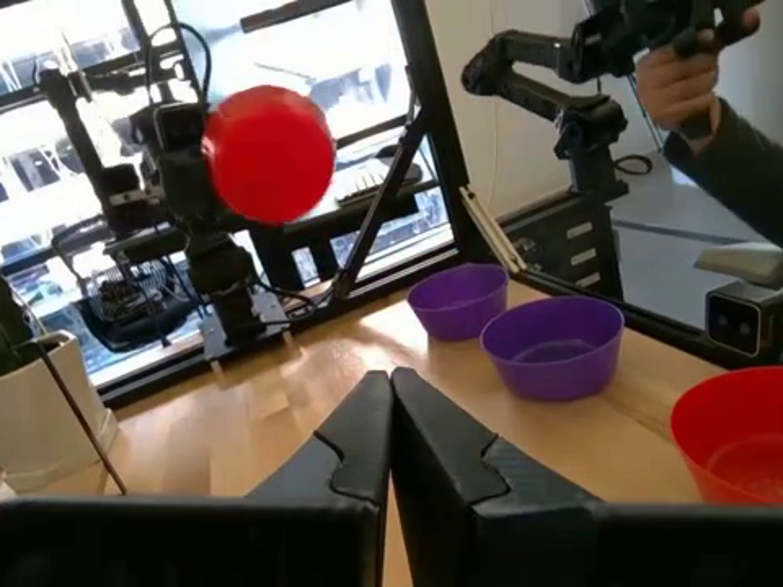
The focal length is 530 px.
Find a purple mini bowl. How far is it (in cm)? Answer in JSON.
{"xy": [552, 341], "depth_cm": 51.8}
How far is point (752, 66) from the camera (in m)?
2.682
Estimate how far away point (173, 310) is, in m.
2.712
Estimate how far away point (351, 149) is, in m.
3.437
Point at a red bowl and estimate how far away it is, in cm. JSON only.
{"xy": [762, 423], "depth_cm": 34.4}
